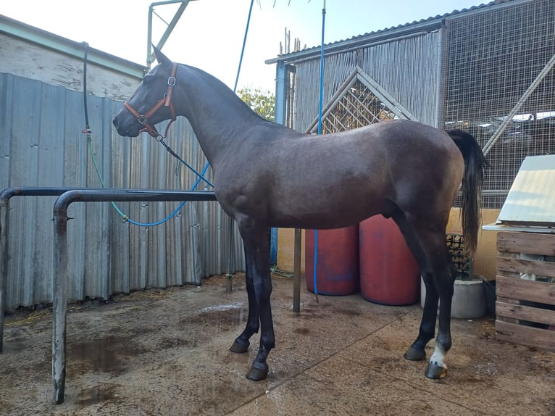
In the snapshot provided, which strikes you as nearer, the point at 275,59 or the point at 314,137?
the point at 314,137

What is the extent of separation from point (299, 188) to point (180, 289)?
259cm

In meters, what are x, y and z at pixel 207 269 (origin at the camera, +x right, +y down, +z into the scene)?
(-0.90, 0.79, 4.53)

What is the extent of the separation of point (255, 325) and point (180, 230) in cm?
211

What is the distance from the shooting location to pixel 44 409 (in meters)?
1.67

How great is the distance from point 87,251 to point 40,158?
955 millimetres

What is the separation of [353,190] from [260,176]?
561 mm

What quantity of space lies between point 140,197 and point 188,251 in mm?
2354

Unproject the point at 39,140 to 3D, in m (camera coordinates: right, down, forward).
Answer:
(-2.14, -0.60, 3.16)

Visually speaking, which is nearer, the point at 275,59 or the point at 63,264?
the point at 63,264

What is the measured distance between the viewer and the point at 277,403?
176cm

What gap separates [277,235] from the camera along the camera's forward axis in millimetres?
5277

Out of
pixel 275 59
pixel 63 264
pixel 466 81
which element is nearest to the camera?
pixel 63 264

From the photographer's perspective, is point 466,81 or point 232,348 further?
point 466,81

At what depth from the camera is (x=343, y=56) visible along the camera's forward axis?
479 cm

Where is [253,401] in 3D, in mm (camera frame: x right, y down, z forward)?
(-122, 972, 1760)

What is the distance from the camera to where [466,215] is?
7.72ft

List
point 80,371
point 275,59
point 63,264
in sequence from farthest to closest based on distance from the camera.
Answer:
point 275,59 → point 80,371 → point 63,264

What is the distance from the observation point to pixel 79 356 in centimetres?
226

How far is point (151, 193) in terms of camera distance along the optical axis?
2068 millimetres

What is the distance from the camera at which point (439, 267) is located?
2109 millimetres

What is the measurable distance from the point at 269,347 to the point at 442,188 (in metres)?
1.39

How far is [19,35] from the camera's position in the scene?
3.93 m
